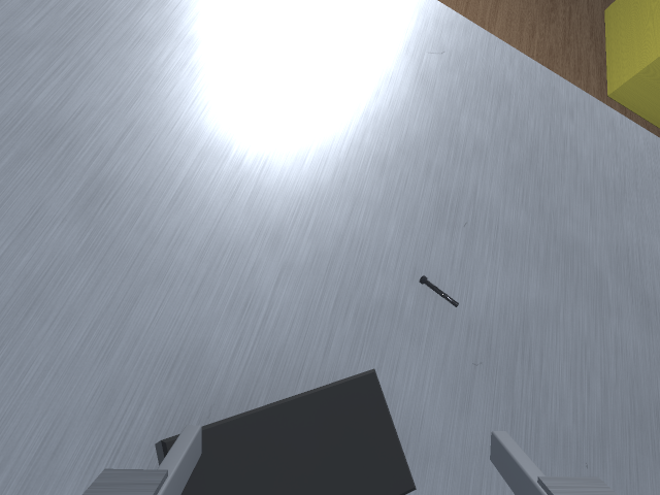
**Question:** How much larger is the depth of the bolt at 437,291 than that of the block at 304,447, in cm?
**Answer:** approximately 9.5 centimetres

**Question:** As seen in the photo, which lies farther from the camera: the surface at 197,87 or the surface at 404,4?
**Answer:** the surface at 404,4

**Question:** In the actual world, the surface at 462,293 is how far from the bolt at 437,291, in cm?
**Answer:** approximately 1.9 centimetres

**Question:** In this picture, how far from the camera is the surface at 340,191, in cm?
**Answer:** approximately 26.2 centimetres

